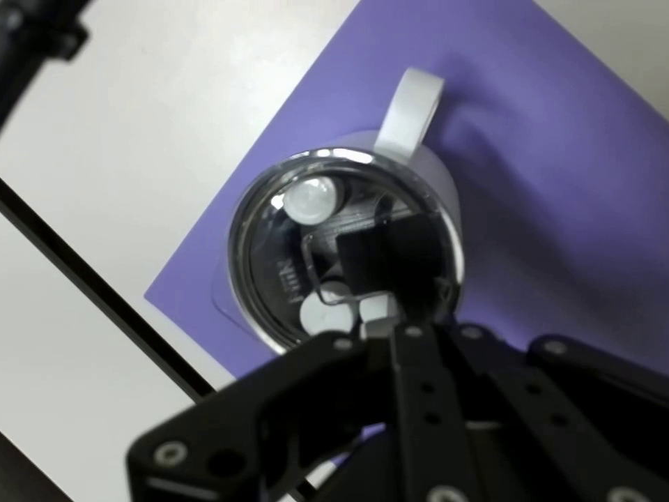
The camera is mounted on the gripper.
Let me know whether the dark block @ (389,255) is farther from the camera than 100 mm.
yep
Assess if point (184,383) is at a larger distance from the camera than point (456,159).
yep
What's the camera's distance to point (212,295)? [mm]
about 311 mm
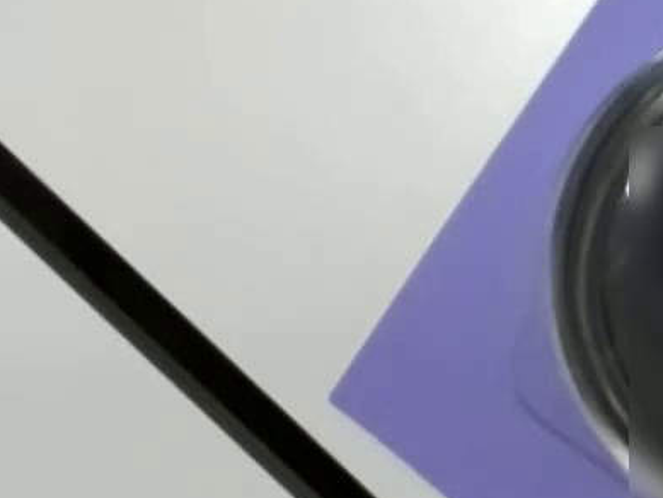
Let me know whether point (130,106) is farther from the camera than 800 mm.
nope
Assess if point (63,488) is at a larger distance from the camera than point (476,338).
yep
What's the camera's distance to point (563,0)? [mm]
about 280 mm
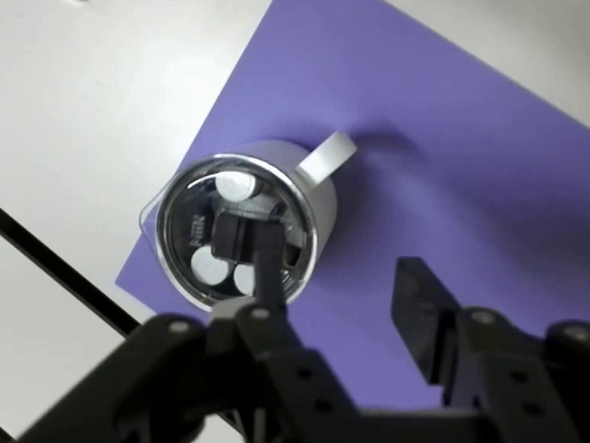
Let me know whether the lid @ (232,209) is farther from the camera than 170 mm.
yep
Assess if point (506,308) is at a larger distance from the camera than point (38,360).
nope
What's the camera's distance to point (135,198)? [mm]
about 387 mm
